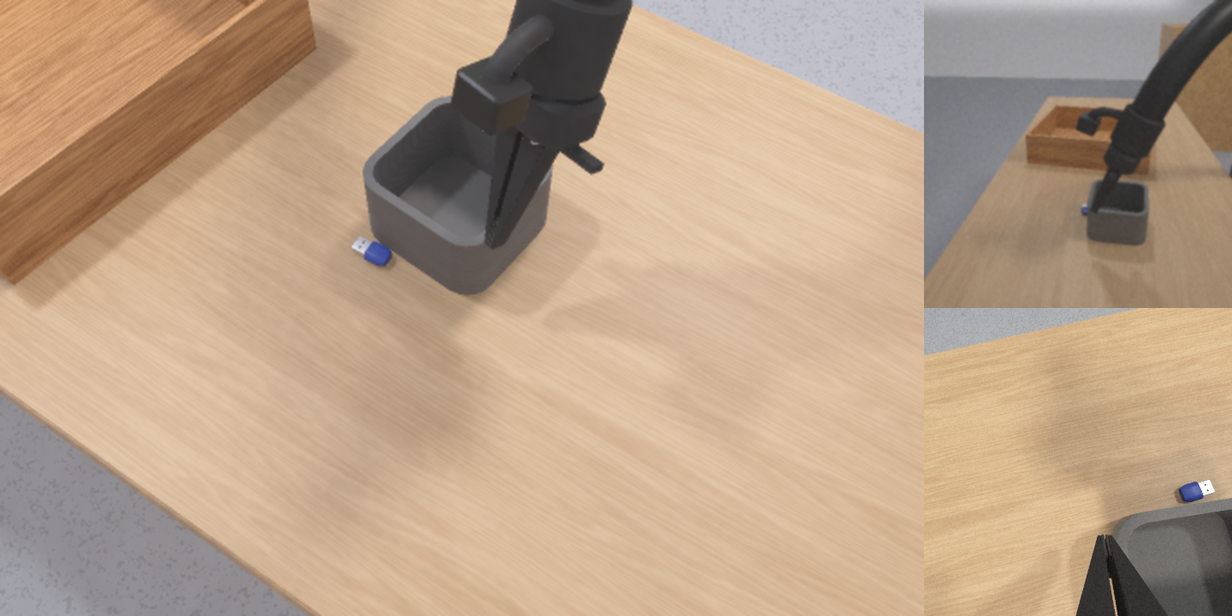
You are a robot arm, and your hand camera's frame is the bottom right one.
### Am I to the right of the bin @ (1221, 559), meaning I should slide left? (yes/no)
No.

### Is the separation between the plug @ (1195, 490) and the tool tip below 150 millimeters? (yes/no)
Yes.

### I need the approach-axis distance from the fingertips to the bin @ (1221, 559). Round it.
For the fingertips to be even with the bin @ (1221, 559), the arm must advance 0.05 meters.

